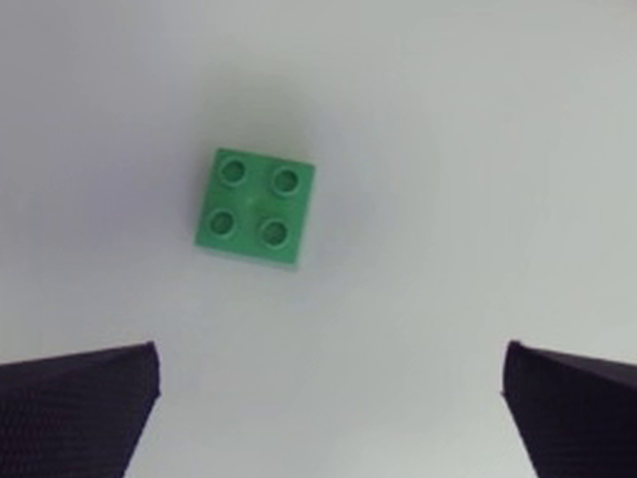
[INFO] farthest of the surface at column 411, row 108 and the surface at column 623, row 466: The surface at column 411, row 108.
[INFO] distance camera to the surface at column 434, row 307: 18 cm.
[INFO] depth reading for the surface at column 471, row 347: 18 cm.
